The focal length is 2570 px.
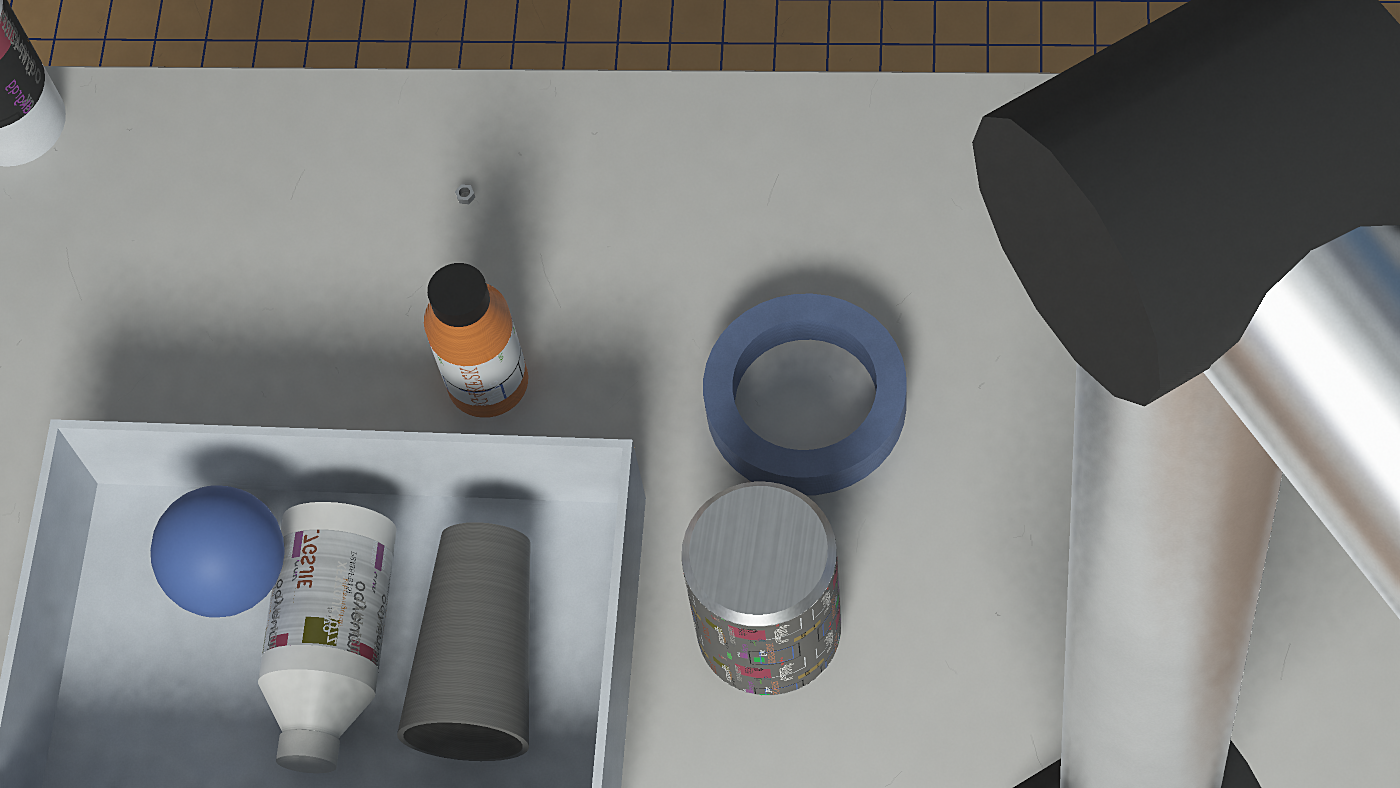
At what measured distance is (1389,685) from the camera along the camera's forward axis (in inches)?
50.49

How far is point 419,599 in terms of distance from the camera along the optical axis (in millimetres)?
1336

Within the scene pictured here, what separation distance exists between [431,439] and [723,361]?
0.166m

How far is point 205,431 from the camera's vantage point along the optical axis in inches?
51.41

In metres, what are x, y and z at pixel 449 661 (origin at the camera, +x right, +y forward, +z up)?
(-0.122, 1.254, -0.131)

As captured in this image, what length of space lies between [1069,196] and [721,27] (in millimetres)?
1668

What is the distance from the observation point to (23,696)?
1.276m

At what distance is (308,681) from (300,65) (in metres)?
1.117

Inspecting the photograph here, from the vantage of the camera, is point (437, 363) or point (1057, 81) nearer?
point (1057, 81)

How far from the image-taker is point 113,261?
4.722 ft

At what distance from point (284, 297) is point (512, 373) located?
15.3 cm

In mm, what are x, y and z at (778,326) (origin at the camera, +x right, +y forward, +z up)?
(42, 1368, 36)

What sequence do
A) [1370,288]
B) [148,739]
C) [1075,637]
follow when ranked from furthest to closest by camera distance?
[148,739] > [1075,637] > [1370,288]

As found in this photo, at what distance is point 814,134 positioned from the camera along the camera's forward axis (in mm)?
1442

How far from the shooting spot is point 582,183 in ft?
4.722

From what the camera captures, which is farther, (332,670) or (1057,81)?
(332,670)

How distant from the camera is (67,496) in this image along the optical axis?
1.331m

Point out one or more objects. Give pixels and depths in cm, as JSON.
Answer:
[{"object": "bottle", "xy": [474, 342], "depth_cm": 130.9}, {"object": "ball", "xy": [217, 551], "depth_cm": 125.2}]
